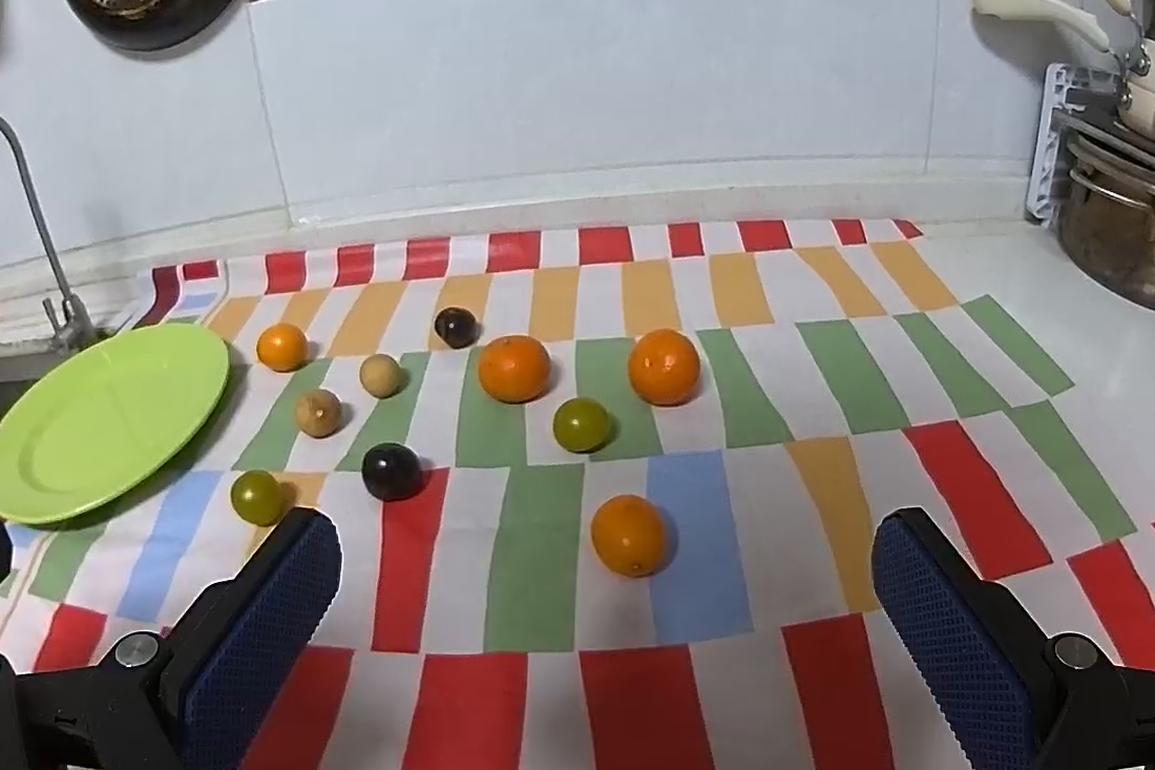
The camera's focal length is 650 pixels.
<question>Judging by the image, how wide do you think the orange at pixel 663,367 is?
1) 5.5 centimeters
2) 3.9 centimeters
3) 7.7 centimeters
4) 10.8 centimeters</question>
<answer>2) 3.9 centimeters</answer>
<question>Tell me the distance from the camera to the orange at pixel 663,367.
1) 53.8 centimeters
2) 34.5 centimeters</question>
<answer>2) 34.5 centimeters</answer>
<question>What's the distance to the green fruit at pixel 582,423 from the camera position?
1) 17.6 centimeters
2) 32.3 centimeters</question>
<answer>2) 32.3 centimeters</answer>
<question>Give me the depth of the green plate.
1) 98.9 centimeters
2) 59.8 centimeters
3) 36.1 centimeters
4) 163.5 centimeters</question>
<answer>3) 36.1 centimeters</answer>
